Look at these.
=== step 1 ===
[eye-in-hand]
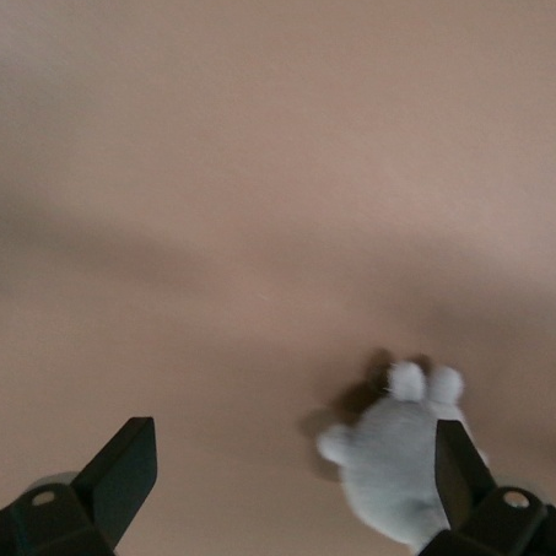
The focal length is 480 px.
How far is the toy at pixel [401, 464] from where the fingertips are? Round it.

13 cm.

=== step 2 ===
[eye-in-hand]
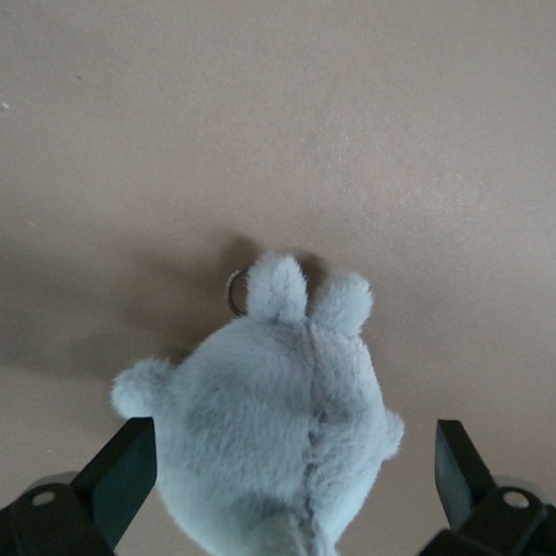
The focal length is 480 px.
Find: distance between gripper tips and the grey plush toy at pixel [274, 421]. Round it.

2 cm.

